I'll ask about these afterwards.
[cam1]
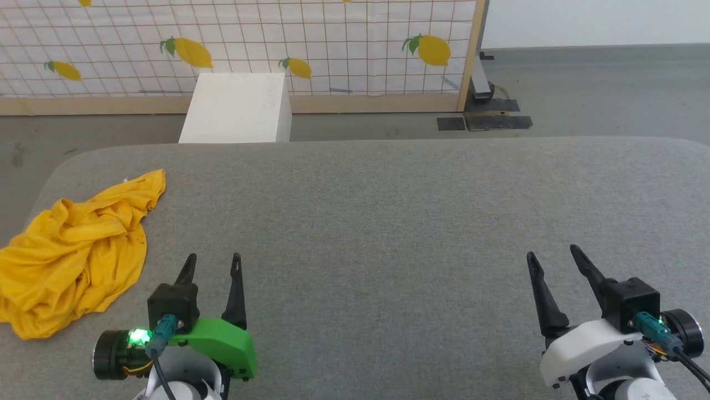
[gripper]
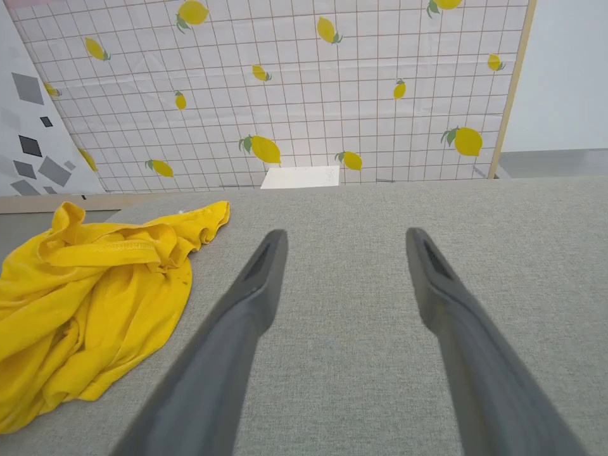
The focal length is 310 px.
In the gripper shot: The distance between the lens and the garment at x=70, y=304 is 23.2 cm.
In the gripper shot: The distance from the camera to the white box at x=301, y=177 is 92.7 cm.
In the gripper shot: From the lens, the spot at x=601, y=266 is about 25.2 cm away.
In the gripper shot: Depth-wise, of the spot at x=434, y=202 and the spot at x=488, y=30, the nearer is the spot at x=434, y=202.
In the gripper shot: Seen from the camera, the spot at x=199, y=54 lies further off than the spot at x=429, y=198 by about 42.0 cm.
